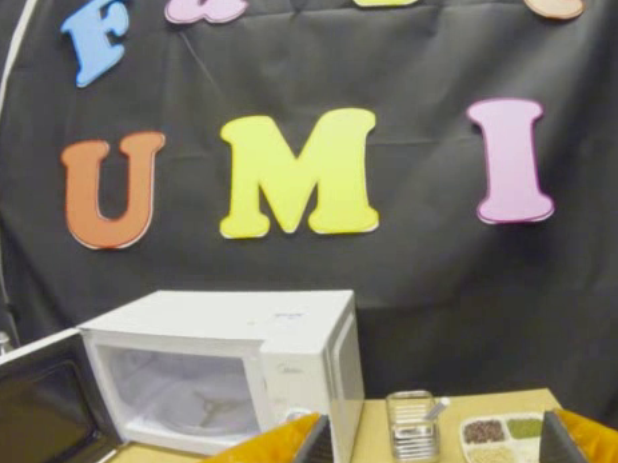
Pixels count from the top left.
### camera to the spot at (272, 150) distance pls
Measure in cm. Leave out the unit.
94.3

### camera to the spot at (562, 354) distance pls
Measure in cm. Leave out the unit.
78.6

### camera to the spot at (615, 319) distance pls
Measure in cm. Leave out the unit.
74.5

